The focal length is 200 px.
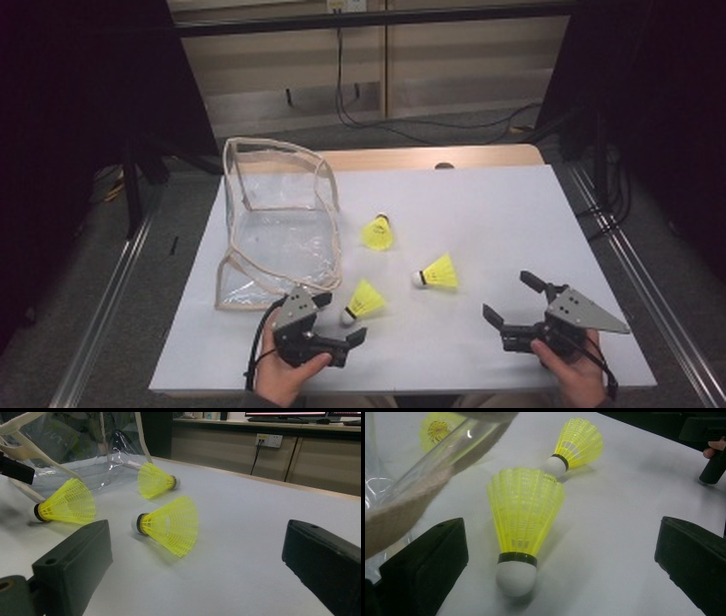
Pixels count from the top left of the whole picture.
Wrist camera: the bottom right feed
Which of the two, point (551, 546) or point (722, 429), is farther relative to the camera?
point (722, 429)

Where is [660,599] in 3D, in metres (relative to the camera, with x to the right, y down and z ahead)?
(0.089, 0.067, 0.157)

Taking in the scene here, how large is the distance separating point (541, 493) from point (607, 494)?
134 mm

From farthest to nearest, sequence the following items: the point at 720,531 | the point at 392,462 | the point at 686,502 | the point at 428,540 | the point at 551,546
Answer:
1. the point at 686,502
2. the point at 720,531
3. the point at 392,462
4. the point at 551,546
5. the point at 428,540

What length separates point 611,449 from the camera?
35.2cm

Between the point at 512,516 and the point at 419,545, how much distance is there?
75mm

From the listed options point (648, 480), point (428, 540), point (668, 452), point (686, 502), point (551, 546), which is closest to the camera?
point (428, 540)

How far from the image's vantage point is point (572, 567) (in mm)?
162

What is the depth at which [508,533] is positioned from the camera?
13.5 cm

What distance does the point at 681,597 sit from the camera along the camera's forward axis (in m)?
0.16

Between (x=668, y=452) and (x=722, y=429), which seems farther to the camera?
(x=668, y=452)

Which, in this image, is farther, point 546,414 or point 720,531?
point 546,414

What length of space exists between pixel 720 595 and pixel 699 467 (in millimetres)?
398

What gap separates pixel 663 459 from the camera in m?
0.36

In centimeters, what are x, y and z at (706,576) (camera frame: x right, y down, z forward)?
(5.3, 2.1, 6.7)

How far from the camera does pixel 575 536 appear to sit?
0.614 feet

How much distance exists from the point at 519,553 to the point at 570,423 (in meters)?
0.20

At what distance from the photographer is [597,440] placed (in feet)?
0.82

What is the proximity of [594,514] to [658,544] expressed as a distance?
0.13m

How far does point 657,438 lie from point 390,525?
52.4 centimetres

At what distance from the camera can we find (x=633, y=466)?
1.044 feet

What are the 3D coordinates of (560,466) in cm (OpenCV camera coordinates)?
(1.8, -5.5, 23.3)

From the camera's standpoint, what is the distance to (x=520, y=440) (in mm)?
312
